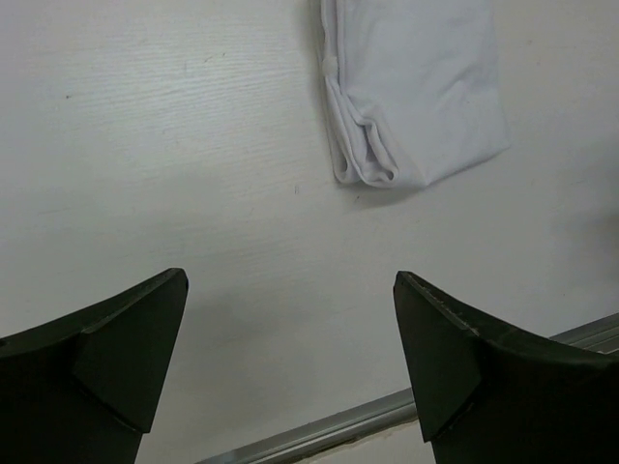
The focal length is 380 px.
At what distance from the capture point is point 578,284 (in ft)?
1.30

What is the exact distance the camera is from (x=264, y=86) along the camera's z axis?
0.29 meters

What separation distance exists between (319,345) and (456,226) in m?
0.16

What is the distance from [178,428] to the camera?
0.30 meters

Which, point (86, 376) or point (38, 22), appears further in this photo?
point (38, 22)

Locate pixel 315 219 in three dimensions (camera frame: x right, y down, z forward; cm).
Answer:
(1.1, -1.3, 30.9)

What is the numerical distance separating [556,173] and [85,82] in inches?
16.46

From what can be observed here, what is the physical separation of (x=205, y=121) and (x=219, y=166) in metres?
0.03

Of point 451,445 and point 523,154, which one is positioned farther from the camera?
point 523,154

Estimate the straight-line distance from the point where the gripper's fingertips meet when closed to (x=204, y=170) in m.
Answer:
0.16

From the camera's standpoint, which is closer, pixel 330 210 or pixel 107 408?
pixel 107 408

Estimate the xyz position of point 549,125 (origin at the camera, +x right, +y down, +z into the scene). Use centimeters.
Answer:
(24.0, -10.7, 36.4)

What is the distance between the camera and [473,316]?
95 mm

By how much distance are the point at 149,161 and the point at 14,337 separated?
0.681ft

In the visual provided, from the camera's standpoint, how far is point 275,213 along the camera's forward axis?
29.9 centimetres

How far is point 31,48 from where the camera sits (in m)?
0.24

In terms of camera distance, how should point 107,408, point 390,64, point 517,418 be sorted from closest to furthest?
point 517,418 → point 107,408 → point 390,64

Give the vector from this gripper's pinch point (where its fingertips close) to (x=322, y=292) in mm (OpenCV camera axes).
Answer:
(22, 31, 168)

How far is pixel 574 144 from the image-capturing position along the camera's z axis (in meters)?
0.38

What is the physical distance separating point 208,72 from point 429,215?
0.22 meters

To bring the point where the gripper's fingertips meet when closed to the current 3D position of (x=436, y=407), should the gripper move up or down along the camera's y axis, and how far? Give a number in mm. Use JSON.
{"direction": "down", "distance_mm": 30}

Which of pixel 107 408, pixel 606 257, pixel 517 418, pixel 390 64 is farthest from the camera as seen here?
pixel 606 257

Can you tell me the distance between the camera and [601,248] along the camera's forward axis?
400 millimetres

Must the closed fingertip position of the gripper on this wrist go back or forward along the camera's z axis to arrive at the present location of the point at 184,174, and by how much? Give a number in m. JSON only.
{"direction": "forward", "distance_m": 0.128}

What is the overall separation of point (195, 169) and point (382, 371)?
237 millimetres

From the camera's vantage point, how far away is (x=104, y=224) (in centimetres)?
26.6

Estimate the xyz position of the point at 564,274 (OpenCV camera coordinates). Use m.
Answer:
(0.272, 0.040, 0.390)
